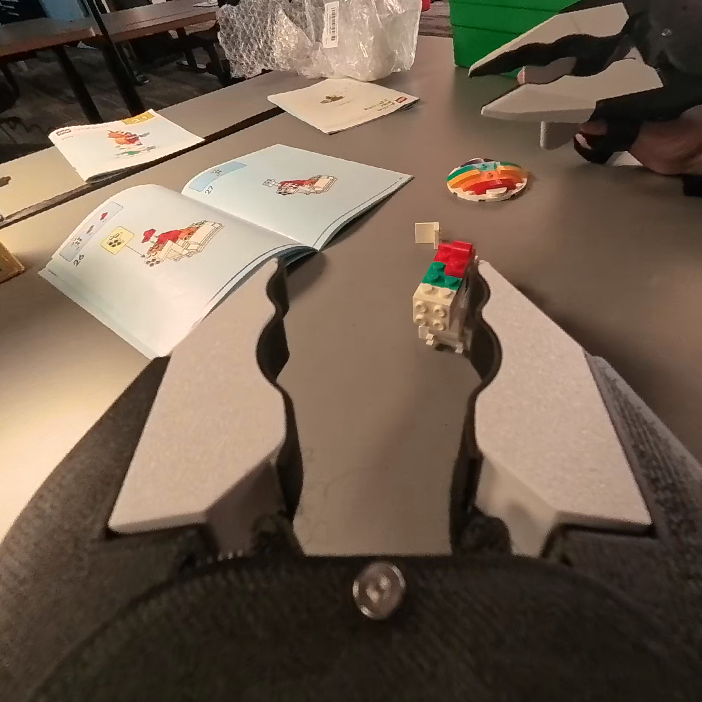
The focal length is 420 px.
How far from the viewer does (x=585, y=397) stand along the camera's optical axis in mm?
80

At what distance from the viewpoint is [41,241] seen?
1.176 ft

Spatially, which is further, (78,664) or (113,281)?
(113,281)

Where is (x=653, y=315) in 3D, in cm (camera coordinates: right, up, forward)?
(16.5, 2.0, 21.3)

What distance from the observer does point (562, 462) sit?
2.72 inches

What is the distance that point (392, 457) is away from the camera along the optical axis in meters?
0.19

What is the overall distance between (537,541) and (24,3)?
6936 mm

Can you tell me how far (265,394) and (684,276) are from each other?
262mm

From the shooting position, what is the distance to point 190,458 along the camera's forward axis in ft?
0.24

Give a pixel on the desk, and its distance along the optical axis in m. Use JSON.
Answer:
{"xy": [640, 291], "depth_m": 0.226}

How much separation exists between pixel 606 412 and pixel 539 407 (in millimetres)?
12

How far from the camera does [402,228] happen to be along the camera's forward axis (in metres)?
0.30

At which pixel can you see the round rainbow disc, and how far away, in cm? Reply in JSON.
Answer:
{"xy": [486, 180], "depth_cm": 31.0}

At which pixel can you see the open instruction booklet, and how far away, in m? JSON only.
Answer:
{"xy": [230, 232], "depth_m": 0.288}

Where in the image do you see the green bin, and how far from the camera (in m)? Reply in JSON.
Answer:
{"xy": [505, 22], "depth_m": 0.443}

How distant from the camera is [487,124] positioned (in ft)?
1.32

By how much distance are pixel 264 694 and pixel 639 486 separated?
2.30 inches

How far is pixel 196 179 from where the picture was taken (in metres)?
0.38

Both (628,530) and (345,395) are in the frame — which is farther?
(345,395)

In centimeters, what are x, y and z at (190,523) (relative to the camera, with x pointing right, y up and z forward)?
(-2.3, -2.4, 6.6)

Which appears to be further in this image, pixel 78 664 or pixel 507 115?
pixel 507 115
